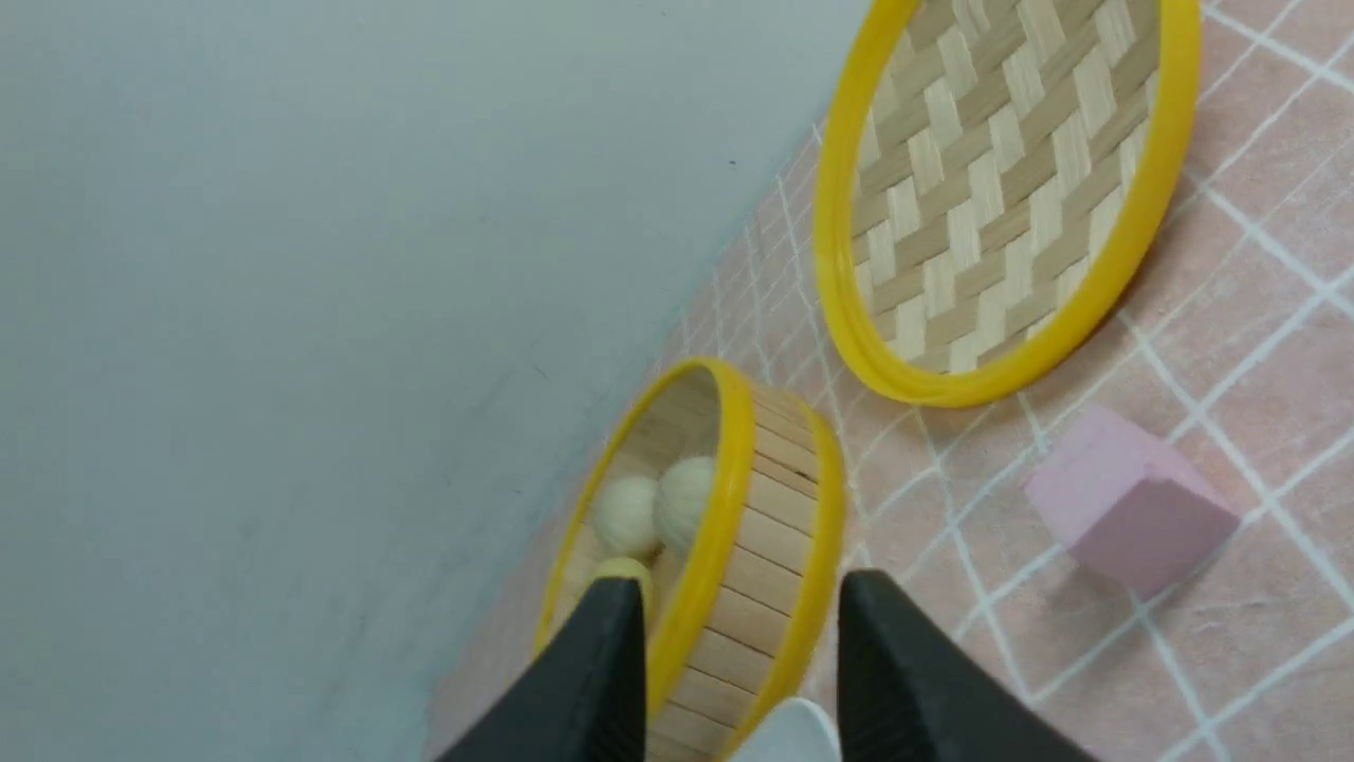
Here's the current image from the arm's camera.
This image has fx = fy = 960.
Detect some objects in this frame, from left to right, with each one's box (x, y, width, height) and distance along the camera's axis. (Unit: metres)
round bamboo basket: [535, 359, 310, 403]; 0.413 m
white ball: [591, 475, 68, 85]; 0.578 m
white ball: [655, 456, 60, 100]; 0.472 m
woven bamboo tray: [815, 0, 384, 406]; 0.421 m
yellow object: [815, 0, 385, 407]; 0.471 m
pink block: [1024, 405, 216, 193]; 0.254 m

